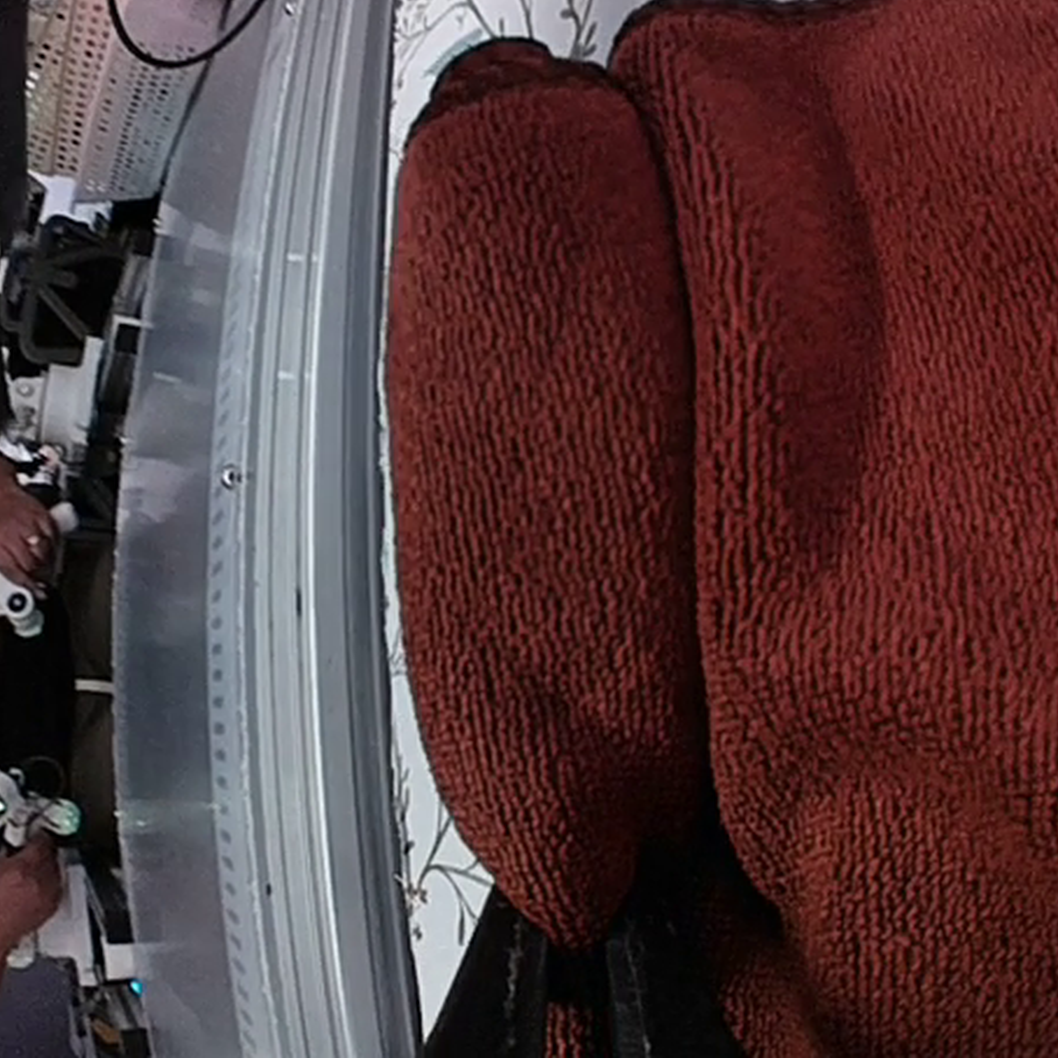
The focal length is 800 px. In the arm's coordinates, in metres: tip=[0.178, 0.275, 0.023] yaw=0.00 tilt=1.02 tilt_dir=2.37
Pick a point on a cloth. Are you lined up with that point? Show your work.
Cloth: pixel (854, 346)
Where the gripper would land, going straight down: (642, 882)
Error right in the image ≈ 0.041 m
Error up in the image ≈ 0.063 m
Image right, in the arm's axes = (cos(yaw), sin(yaw)) = (cos(0.00), sin(0.00)) = (1.000, 0.000)
Image up, in the arm's axes = (-sin(yaw), cos(yaw)) = (0.000, 1.000)
Move = error right * image right + error up * image up = 0.041 * (1.000, 0.000) + 0.063 * (0.000, 1.000) = (0.041, 0.063) m
Target = tip + move = (0.178, 0.275) + (0.041, 0.063) = (0.219, 0.338) m
Distance to move = sqrt(0.041^2 + 0.063^2) = 0.075 m
Lined up (within 0.02 m)? 0.075 >= 0.02, so no
